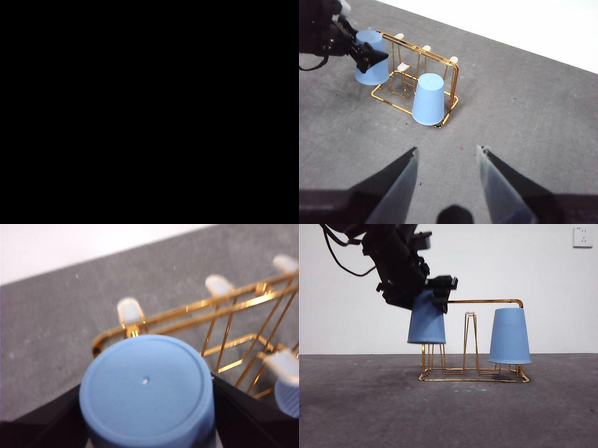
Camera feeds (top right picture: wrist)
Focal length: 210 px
Operator: How much approach distance remains between the fingertips and the rack at pixel (455, 79)? A rough figure will do.
Robot: About 0.37 meters
Operator: Is the closest approach of the TCP's axis to the rack at pixel (455, 79) within 0.02 meters? Return a boolean.
Robot: False
